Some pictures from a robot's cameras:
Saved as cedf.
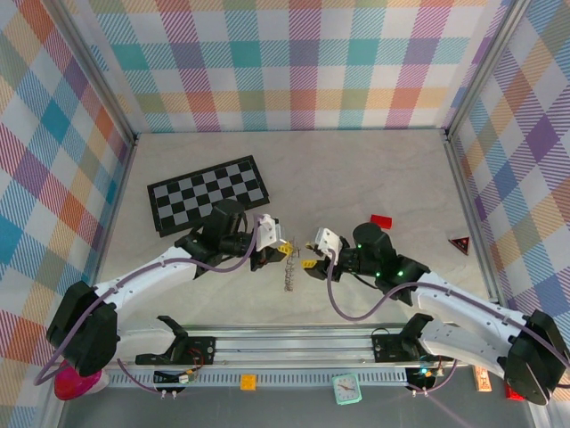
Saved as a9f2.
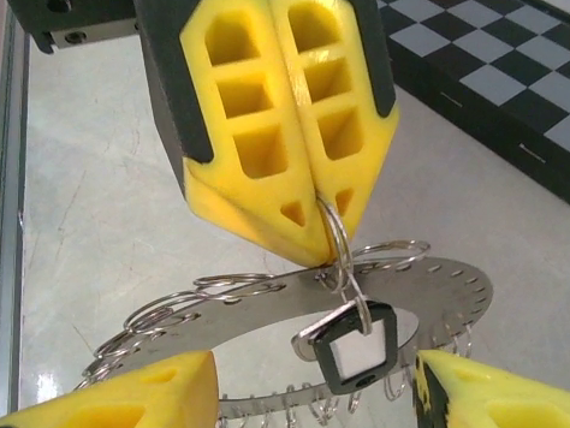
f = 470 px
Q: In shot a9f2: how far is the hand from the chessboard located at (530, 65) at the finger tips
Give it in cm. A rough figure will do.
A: 39 centimeters.
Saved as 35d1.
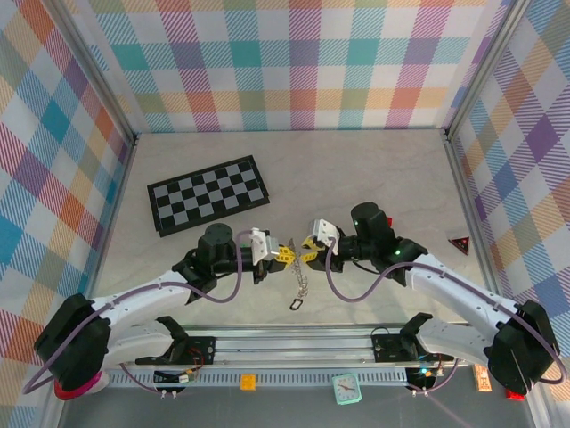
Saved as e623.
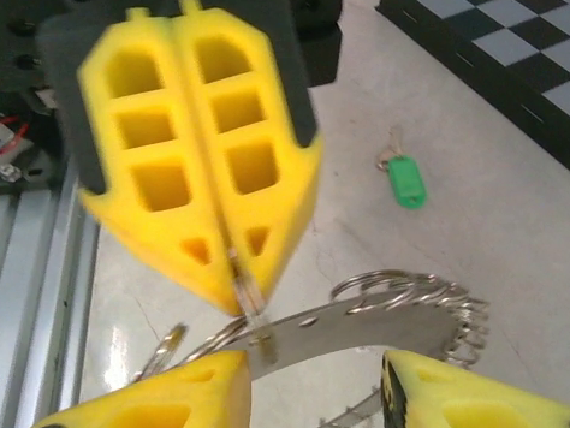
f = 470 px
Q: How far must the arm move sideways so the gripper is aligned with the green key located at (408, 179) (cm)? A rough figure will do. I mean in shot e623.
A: Right: 7 centimeters.
